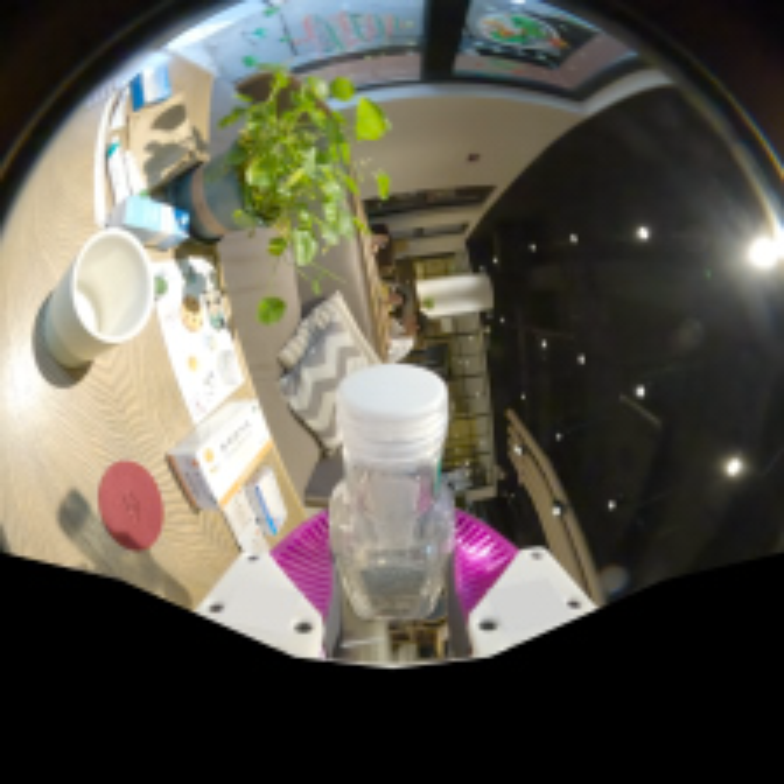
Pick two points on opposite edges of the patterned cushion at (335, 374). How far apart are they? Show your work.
Physical span ~ 36.3 cm
Opposite edges: (304, 420), (356, 345)
Span in the image = sqrt((356 - 304)**2 + (420 - 345)**2) = 91 px
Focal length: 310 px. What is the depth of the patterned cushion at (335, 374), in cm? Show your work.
Distance = focal length * physical span / span in the image = 310 * 36.3 / 91 = 123.7 cm
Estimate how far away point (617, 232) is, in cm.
184.9
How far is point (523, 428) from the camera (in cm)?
522.7
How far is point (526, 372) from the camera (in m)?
4.788
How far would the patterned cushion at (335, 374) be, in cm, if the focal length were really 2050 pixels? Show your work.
Distance = focal length * physical span / span in the image = 2050 * 36.3 / 91 = 817.7 cm
